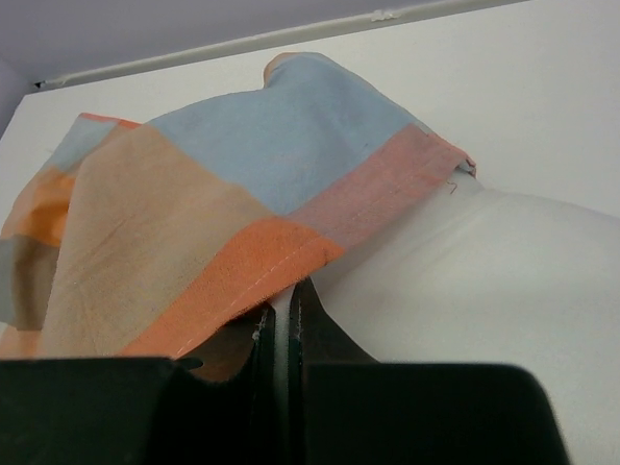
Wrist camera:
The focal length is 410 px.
Prompt: Give me the direct distance from pixel x=106, y=108 to pixel x=332, y=47. Report lengths in cm. Number only.
Response: 34.0

Prompt: Give me the direct distance from pixel x=349, y=19 to pixel x=613, y=237. Report lengths in cm. Number only.
Response: 40.2

Prompt: Give me the direct distance from pixel x=595, y=111 to pixel x=492, y=100. Report lengths in cm. Number only.
Response: 8.6

